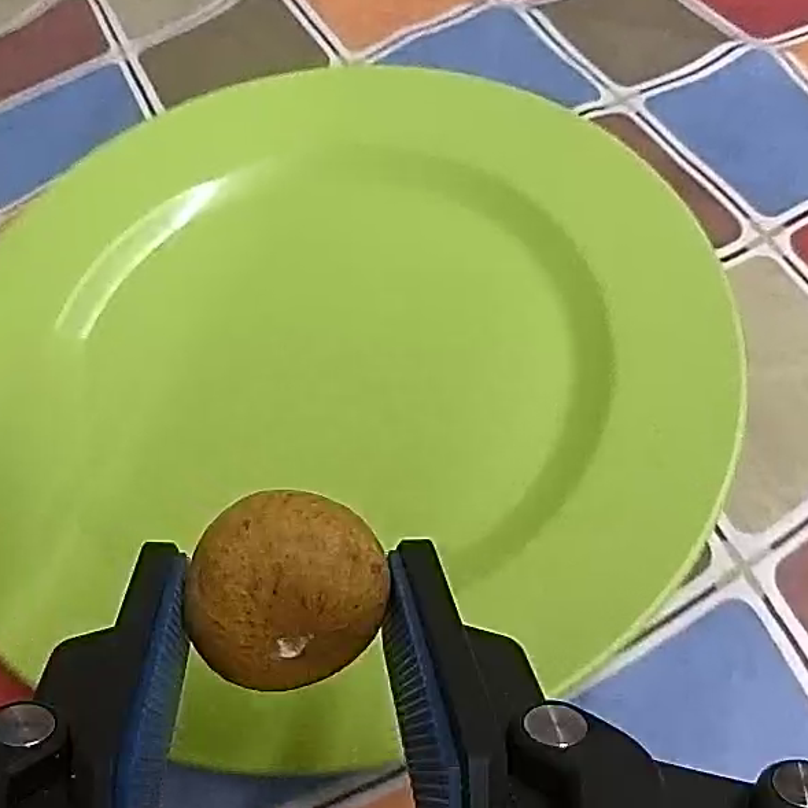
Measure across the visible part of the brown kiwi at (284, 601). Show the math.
Actual size ≈ 2.8 cm
Edge pixels: (277, 689), (295, 491)
Apparent size = √((295 - 277)² + (689 - 491)²) = 199 px
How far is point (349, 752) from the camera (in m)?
0.150
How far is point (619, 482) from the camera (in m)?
0.179
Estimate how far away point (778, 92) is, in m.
0.268
